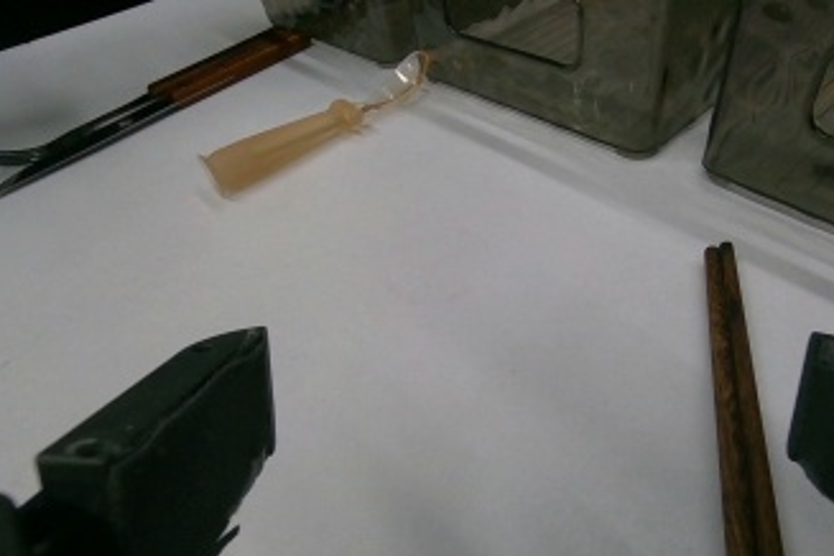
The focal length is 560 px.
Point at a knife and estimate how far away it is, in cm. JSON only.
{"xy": [182, 87], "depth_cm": 33.1}
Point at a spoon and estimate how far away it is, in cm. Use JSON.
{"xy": [253, 156], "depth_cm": 25.6}
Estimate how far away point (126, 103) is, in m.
0.346
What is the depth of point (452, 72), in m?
0.289
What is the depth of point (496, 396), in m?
0.165
